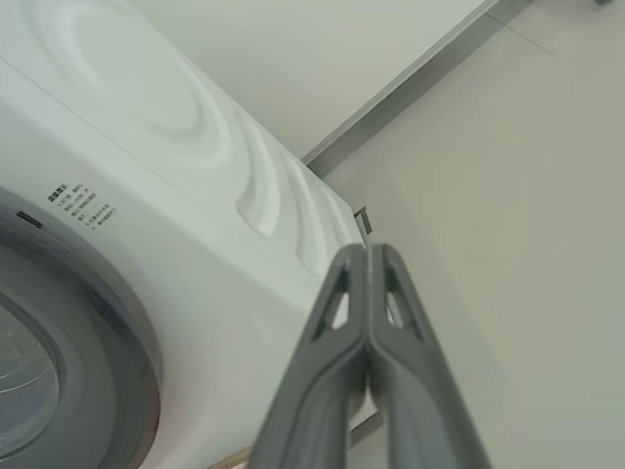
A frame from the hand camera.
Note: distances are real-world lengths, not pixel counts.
Euclidean pixel [217, 390]–pixel [540, 254] ... 425 millimeters.
point-to-point distance pixel [574, 172]–pixel [291, 131] ... 610 millimeters.
direct distance pixel [596, 8]–pixel [288, 276] ... 715 millimeters.
far object pixel [291, 131] vs pixel [540, 254] ... Pixel [291, 131].
